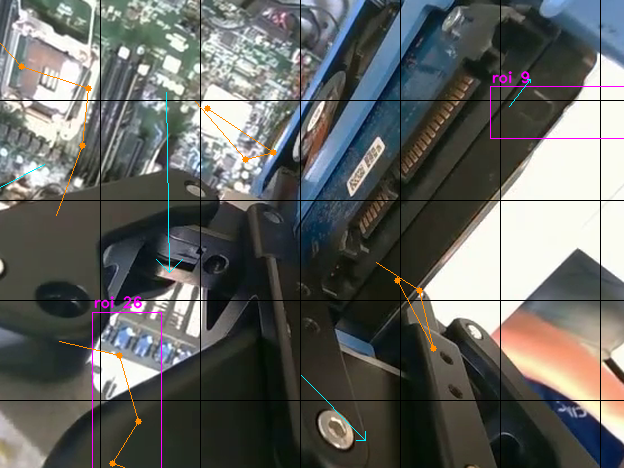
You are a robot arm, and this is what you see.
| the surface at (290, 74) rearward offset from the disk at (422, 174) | 33 cm |
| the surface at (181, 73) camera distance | 42 cm |
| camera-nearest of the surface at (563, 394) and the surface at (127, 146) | The surface at (127, 146) |
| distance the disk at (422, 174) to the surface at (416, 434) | 5 cm |
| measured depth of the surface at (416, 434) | 8 cm |
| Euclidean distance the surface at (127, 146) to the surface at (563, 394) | 74 cm |
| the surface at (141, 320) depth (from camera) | 44 cm |
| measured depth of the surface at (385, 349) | 11 cm |
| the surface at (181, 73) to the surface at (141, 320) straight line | 25 cm |
